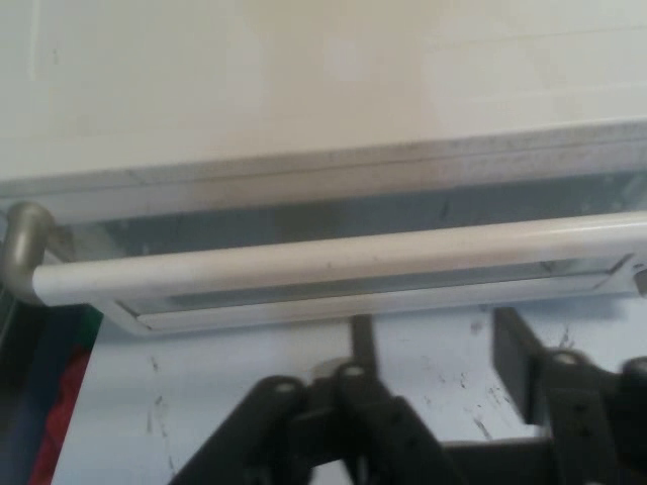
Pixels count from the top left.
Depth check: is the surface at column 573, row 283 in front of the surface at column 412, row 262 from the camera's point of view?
No.
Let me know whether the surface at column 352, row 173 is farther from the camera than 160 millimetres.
Yes.
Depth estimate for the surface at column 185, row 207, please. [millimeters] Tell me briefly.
319 millimetres from the camera.
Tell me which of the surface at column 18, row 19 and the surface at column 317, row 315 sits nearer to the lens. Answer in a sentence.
The surface at column 18, row 19 is closer.
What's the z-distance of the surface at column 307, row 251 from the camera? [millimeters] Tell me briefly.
Roughly 284 millimetres.
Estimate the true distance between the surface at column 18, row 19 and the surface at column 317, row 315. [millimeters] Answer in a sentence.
That's roughly 318 millimetres.
